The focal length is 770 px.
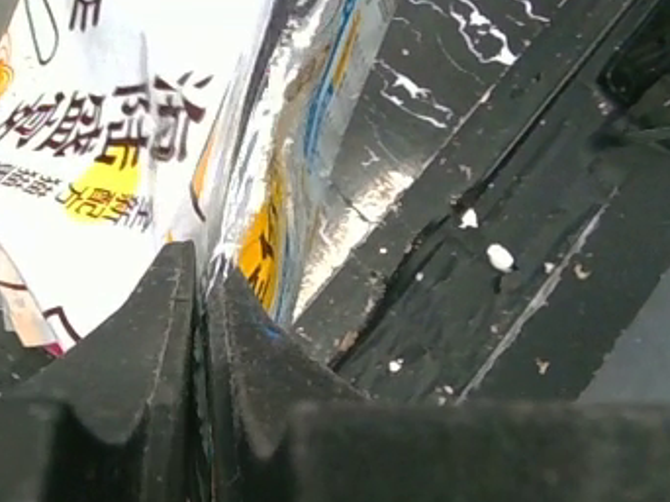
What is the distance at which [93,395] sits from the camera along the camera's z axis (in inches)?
3.08

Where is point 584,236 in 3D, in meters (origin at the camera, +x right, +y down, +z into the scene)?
(0.147, -0.010, 0.490)

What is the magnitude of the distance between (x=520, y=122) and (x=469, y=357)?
0.14m

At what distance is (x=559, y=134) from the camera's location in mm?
493

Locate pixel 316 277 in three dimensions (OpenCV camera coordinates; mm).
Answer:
(-12, 14, 436)

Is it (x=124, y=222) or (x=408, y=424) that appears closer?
(x=408, y=424)

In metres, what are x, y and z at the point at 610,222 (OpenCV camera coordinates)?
(0.164, -0.019, 0.496)

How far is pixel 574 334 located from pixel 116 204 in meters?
0.39

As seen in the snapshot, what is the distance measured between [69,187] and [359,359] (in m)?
0.31

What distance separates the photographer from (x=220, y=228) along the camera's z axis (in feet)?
0.42

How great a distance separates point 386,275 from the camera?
17.89 inches

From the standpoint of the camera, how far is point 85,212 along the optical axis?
0.14 meters

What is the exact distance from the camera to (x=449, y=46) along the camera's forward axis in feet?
1.55

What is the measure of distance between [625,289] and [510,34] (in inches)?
6.63

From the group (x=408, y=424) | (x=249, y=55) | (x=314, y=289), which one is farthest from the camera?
(x=314, y=289)

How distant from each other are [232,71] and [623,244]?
411mm

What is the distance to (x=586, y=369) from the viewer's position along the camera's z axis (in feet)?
1.58

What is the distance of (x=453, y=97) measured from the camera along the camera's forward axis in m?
0.47

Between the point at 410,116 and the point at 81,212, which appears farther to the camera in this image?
the point at 410,116

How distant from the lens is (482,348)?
0.46 metres

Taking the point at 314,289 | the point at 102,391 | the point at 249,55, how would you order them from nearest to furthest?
the point at 102,391 → the point at 249,55 → the point at 314,289

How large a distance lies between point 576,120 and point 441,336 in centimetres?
16.2

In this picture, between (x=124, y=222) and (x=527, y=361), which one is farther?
(x=527, y=361)
